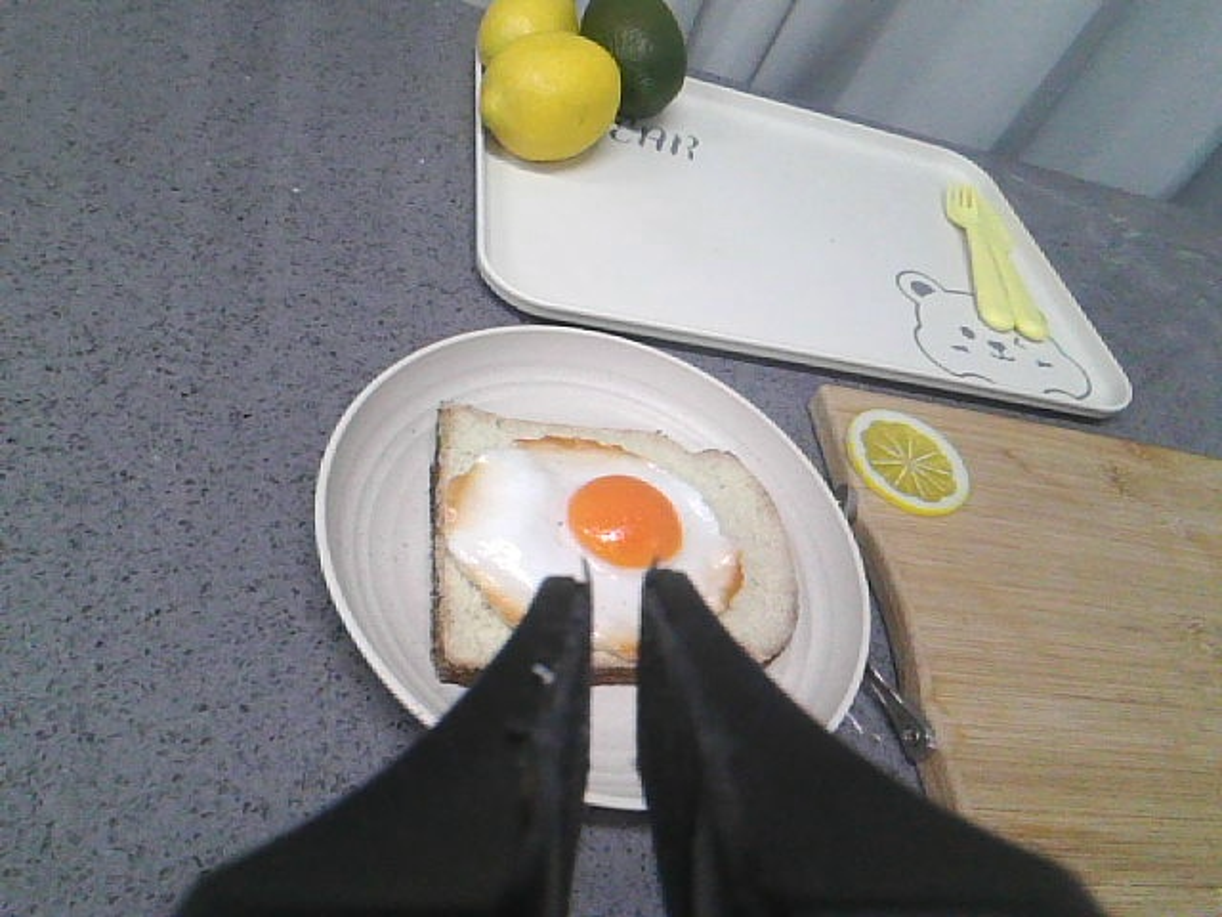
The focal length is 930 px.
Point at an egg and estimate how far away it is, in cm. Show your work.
Location: (545, 507)
Edges: (443, 498), (737, 587)
Apparent size = sqrt((737 - 443)^2 + (587 - 498)^2) = 307 px
Real size ≈ 10.7 cm
Depth = focal length * real size / apparent size = 930 * 10.7 / 307 = 32.4 cm
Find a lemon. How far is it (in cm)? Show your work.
Location: (902, 457)
Edges: (852, 423), (963, 501)
Apparent size = sqrt((963 - 852)^2 + (501 - 423)^2) = 136 px
Real size ≈ 5.7 cm
Depth = focal length * real size / apparent size = 930 * 5.7 / 136 = 39.0 cm
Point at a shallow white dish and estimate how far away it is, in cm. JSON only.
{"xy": [541, 373], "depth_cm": 38.8}
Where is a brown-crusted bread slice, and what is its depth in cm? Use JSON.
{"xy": [468, 631], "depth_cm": 29.0}
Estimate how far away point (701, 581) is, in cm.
32.5
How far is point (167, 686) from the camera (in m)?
0.267
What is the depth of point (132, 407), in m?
0.327
